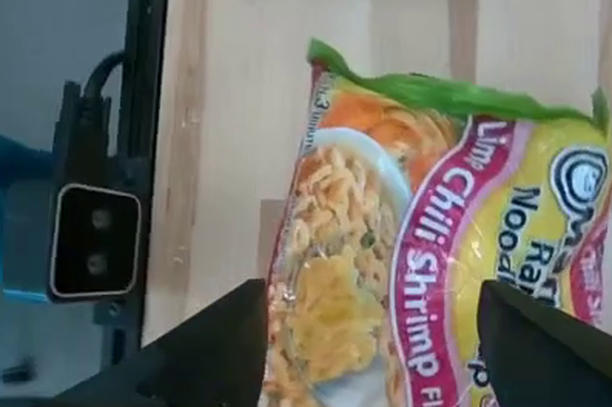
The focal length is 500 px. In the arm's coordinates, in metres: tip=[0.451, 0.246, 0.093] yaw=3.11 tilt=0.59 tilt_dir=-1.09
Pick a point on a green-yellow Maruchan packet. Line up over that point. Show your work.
Green-yellow Maruchan packet: at (455, 174)
Going straight down, the gripper lands at: (411, 299)
Offset right in the image ≈ 0.014 m
Offset up in the image ≈ 0.036 m
Image right, in the arm's axes = (cos(yaw), sin(yaw)) = (cos(3.11), sin(3.11)) = (-1.000, 0.032)
Image up, in the arm's axes = (-sin(yaw), cos(yaw)) = (-0.032, -1.000)
Move = offset right * image right + offset up * image up = 0.014 * (-1.000, 0.032) + 0.036 * (-0.032, -1.000) = (-0.015, -0.036) m
New position = tip + move = (0.451, 0.246) + (-0.015, -0.036) = (0.436, 0.210) m
Distance to move = sqrt((-0.015)^2 + (-0.036)^2) = 0.039 m
Lined up before moving (within 0.02 m)? 0.039 >= 0.02, so no
